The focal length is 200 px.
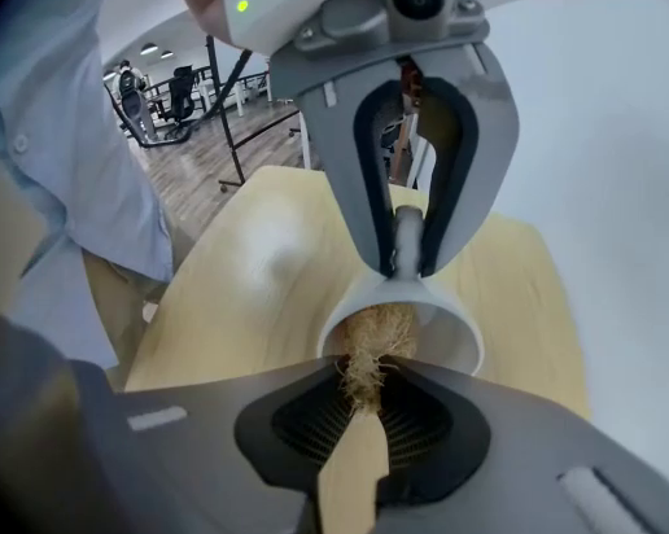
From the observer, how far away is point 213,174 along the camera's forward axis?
1.72 meters

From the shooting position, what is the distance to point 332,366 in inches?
3.82

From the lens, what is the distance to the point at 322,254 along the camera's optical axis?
24.9cm

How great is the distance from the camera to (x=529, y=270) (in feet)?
0.75

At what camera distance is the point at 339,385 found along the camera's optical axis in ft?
0.30

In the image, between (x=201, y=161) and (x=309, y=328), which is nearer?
(x=309, y=328)

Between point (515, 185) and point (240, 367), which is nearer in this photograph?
point (240, 367)

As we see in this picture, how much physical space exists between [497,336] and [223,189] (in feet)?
6.32

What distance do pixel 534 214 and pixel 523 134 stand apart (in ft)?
0.78

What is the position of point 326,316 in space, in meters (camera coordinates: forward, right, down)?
(0.206, -0.010, 0.053)

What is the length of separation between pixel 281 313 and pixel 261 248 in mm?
96

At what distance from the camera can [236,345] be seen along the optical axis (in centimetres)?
19.2

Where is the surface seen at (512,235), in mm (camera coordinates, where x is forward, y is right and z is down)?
(271, 330, -58)

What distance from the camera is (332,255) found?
0.25 metres

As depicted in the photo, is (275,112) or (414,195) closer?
(414,195)

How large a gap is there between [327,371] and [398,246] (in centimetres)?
7.1

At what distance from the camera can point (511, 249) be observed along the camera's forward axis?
253mm
